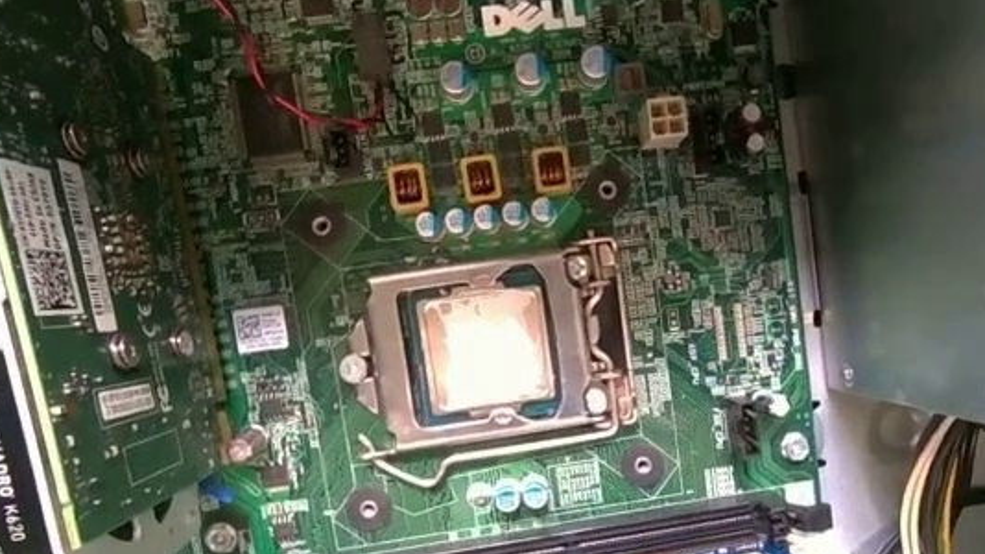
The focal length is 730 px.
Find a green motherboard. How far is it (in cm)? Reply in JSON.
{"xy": [498, 156], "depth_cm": 18.9}
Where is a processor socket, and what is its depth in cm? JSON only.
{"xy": [478, 355], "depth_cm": 18.9}
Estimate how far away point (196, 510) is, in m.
0.169
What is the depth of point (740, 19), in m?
0.192
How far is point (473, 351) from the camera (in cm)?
18.9
